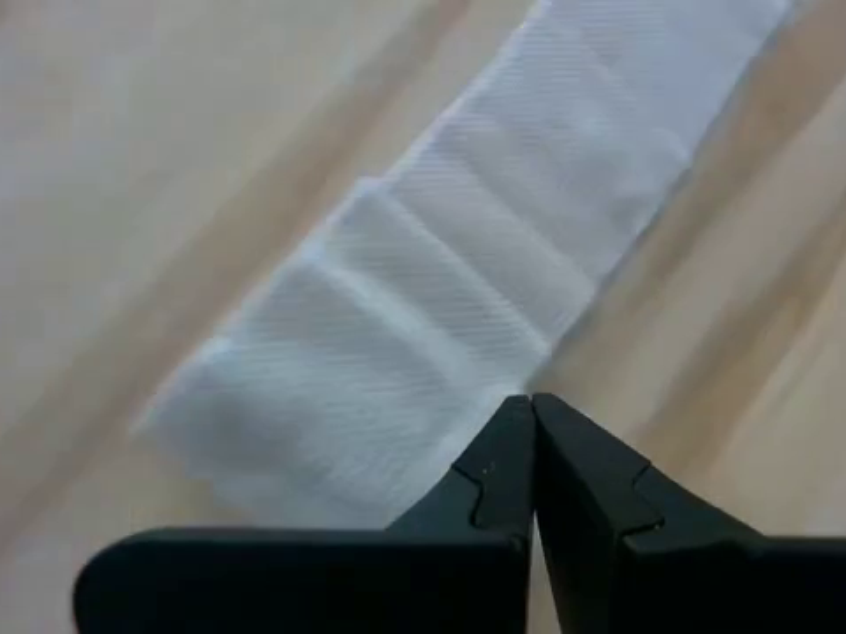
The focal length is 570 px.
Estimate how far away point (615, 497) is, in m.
0.066
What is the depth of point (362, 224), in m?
0.173
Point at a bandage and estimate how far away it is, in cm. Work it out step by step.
Pixel: (485, 381)
Opposite edges: (407, 157), (577, 319)
Apparent size = √((577 - 407)² + (319 - 157)²) = 235 px
Actual size ≈ 7.5 cm
Distance from the camera = focal length × actual size / apparent size = 570 × 7.5 / 235 = 18.2 cm
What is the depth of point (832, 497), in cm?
21.1
